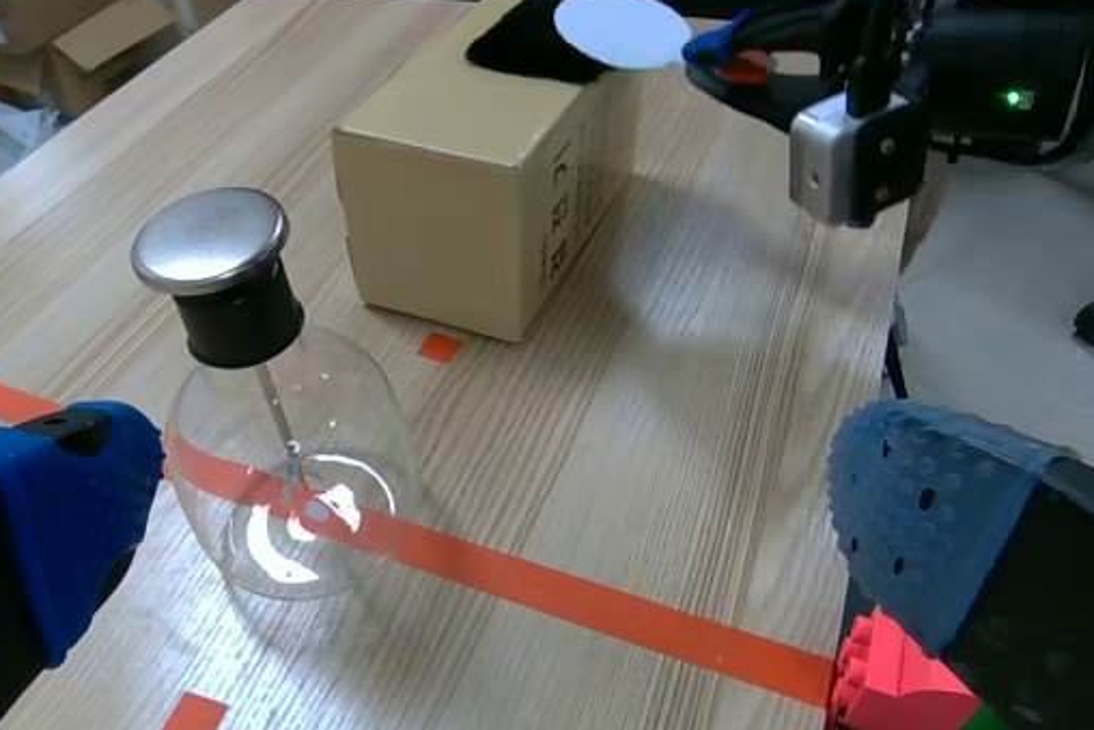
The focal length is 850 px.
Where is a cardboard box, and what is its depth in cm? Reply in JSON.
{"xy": [477, 177], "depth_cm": 37.2}
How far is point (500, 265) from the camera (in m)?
0.398
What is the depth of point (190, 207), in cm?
26.8
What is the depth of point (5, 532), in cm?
8.6
